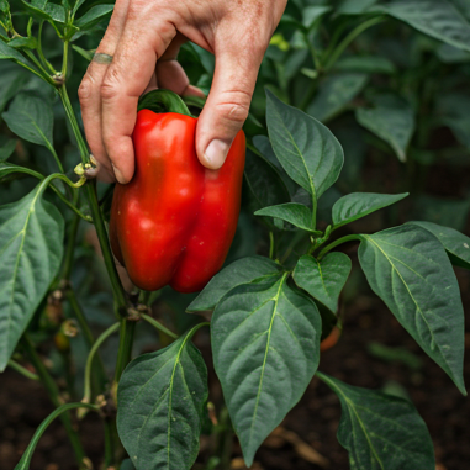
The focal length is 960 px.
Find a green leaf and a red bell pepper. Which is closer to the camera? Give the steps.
Green leaf: at (263, 354), depth ≈ 47.8 cm
Red bell pepper: at (175, 206), depth ≈ 54.7 cm
Depths: 47.8 < 54.7
Closer to the camera: green leaf
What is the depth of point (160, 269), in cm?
55.9
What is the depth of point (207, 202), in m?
0.56
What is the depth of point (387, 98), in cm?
72.4
